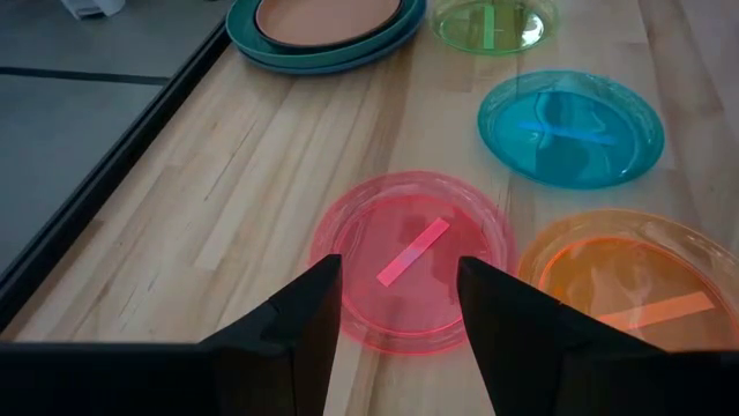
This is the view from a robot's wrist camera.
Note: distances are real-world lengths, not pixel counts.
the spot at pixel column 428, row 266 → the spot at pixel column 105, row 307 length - 26.6 centimetres
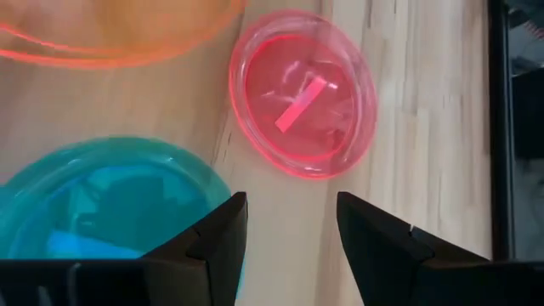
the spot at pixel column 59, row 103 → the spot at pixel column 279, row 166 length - 16.1 centimetres
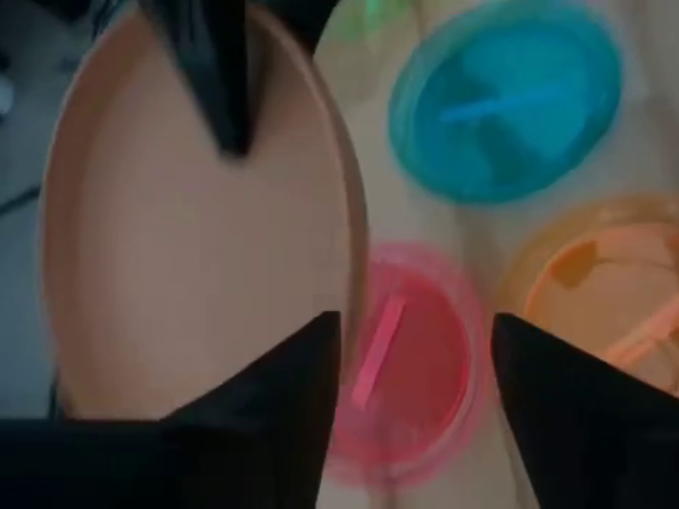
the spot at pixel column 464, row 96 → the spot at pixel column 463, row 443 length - 23.6 centimetres
